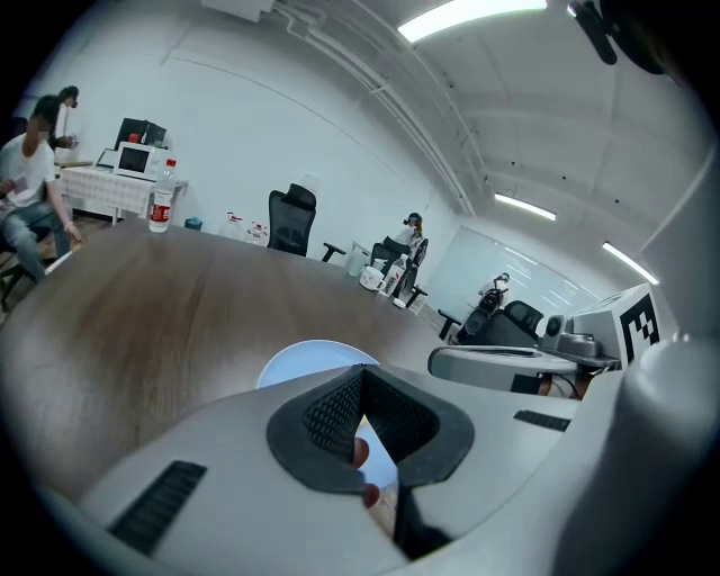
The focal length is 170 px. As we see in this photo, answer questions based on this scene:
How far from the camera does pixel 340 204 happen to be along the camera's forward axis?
9.369ft

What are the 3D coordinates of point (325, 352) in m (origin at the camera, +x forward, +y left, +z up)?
(0.333, 0.072, -0.144)

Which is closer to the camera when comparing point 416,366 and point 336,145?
point 416,366

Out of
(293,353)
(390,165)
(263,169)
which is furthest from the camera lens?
(390,165)

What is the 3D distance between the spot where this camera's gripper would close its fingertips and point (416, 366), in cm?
42.1

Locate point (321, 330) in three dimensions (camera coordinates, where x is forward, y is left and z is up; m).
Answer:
(0.415, 0.099, -0.119)

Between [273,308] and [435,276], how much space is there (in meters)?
5.22

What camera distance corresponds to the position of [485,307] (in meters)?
2.63

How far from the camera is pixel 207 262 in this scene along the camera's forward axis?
0.40 meters

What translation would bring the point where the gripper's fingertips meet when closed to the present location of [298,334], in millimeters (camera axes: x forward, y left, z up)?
(251, 146, -62)

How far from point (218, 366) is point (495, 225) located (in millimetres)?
6272

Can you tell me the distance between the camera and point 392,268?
35.57 inches

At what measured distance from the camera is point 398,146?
292.6cm

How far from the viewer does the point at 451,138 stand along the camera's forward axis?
298.7 centimetres

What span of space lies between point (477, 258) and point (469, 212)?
157.9 centimetres

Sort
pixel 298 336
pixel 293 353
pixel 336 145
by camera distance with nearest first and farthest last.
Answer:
pixel 293 353 < pixel 298 336 < pixel 336 145

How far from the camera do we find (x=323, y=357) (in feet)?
1.06

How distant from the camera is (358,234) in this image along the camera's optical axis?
3303 millimetres

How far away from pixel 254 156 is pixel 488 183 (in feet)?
16.69

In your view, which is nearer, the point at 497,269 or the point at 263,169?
the point at 263,169

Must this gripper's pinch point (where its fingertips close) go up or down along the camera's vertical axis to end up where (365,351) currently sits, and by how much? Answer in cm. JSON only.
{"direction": "down", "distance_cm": 12.2}

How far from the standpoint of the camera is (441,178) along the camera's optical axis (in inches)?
156.36

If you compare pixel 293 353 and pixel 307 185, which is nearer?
pixel 293 353

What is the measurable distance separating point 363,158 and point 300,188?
75.86 inches

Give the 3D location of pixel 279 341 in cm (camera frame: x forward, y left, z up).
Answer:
(31.7, 16.4, -11.9)

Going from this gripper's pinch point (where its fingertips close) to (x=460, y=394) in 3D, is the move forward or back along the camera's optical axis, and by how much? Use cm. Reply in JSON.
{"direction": "back", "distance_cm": 5.4}

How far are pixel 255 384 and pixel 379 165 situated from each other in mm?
3686
